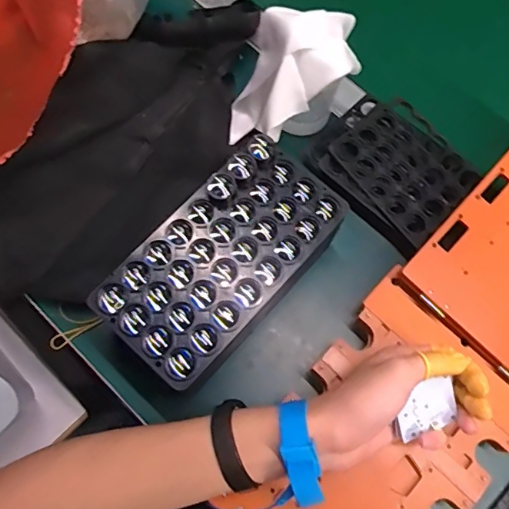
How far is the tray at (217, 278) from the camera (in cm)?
38.0
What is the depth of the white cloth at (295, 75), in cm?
45.7
